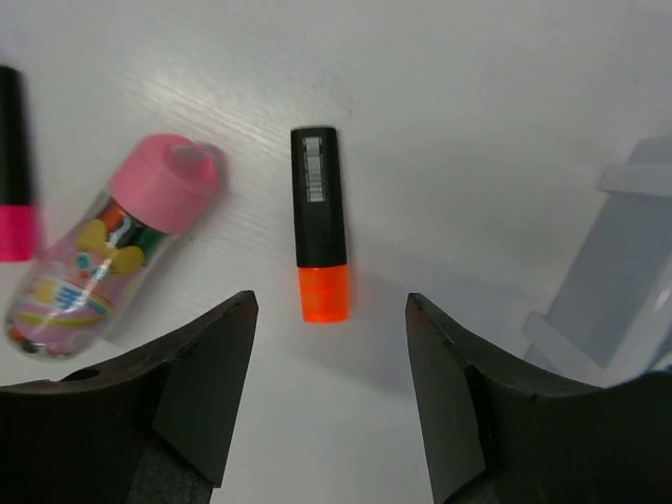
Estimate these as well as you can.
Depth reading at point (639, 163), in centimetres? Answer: 20.7 centimeters
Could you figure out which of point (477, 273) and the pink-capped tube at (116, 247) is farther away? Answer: Point (477, 273)
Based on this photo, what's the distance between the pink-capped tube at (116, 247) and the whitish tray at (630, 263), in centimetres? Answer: 23.8 centimeters
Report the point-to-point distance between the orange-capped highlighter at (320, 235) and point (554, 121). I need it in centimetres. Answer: 13.9 centimeters
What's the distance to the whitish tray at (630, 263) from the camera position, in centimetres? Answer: 18.1 centimeters
